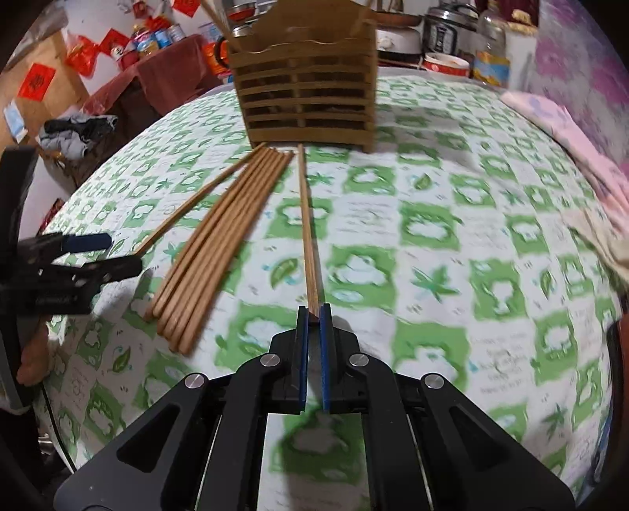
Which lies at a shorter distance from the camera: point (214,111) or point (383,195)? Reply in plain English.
Of the two, point (214,111) and point (383,195), the one nearest the camera is point (383,195).
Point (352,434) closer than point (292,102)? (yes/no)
yes
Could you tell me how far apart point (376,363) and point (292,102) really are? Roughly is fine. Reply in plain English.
Taking depth into account, point (376,363) and point (292,102) are 9 inches apart.
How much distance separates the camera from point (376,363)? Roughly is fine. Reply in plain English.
Point (376,363) appears at a camera distance of 3 inches.
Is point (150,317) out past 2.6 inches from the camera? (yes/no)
yes
